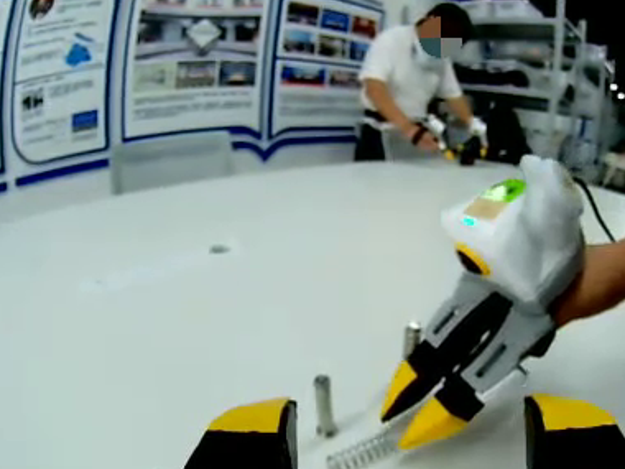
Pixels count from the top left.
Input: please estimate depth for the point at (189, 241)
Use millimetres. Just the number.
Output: 617
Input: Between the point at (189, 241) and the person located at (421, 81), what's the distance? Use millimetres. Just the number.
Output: 1298
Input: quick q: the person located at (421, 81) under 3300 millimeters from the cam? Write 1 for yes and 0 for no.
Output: 1
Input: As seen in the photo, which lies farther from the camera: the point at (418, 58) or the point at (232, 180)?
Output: point at (418, 58)
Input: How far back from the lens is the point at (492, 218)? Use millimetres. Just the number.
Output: 164
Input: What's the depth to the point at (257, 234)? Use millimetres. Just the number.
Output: 646
